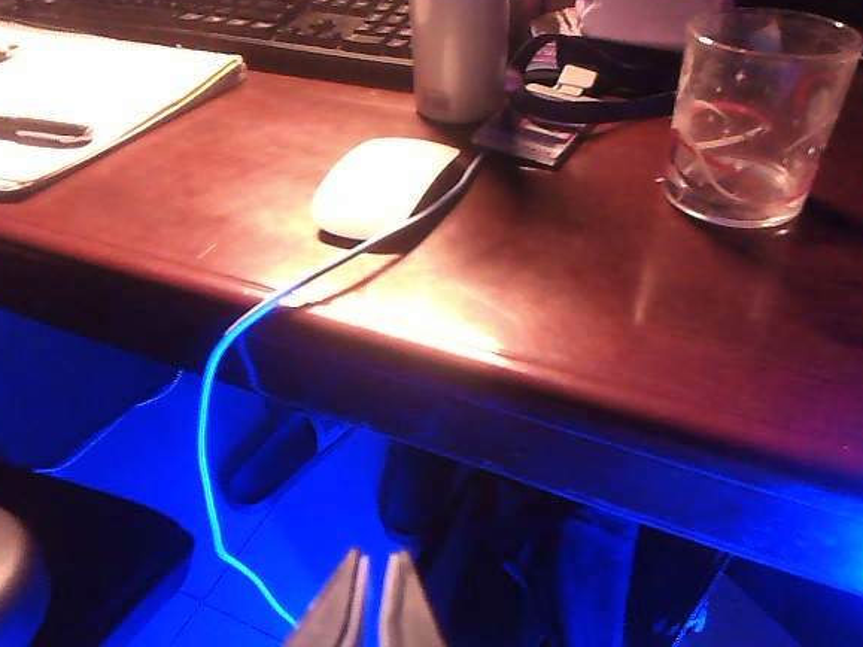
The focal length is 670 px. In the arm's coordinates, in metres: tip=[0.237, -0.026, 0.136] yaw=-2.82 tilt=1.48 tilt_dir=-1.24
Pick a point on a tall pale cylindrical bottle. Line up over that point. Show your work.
Tall pale cylindrical bottle: at (461, 20)
Spot straight below the gripper: below the picture
Gap right in the picture ≈ 0.013 m
Gap up in the picture ≈ 0.394 m
Picture right, in the arm's axes = (cos(yaw), sin(yaw)) = (cos(-2.82), sin(-2.82)) = (-0.949, -0.316)
Picture up, in the arm's axes = (-sin(yaw), cos(yaw)) = (0.316, -0.949)
Move = gap right · picture right + gap up · picture up = 0.013 · (-0.949, -0.316) + 0.394 · (0.316, -0.949) = (0.112, -0.378) m
New position = tip + move = (0.237, -0.026) + (0.112, -0.378) = (0.349, -0.404) m
Distance to move = √(0.112² + (-0.378)²) = 0.394 m
Already lined up (within 0.02 m)? 0.394 ≥ 0.02, so no
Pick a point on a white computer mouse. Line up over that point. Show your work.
White computer mouse: at (388, 190)
Spot straight below the gripper: below the picture
Gap right in the picture ≈ -0.029 m
Gap up in the picture ≈ 0.280 m
Picture right, in the arm's axes = (cos(yaw), sin(yaw)) = (cos(-2.82), sin(-2.82)) = (-0.949, -0.316)
Picture up, in the arm's axes = (-sin(yaw), cos(yaw)) = (0.316, -0.949)
Move = gap right · picture right + gap up · picture up = -0.029 · (-0.949, -0.316) + 0.280 · (0.316, -0.949) = (0.116, -0.257) m
New position = tip + move = (0.237, -0.026) + (0.116, -0.257) = (0.353, -0.283) m
Distance to move = √(0.116² + (-0.257)²) = 0.282 m
Already lined up (within 0.02 m)? 0.282 ≥ 0.02, so no
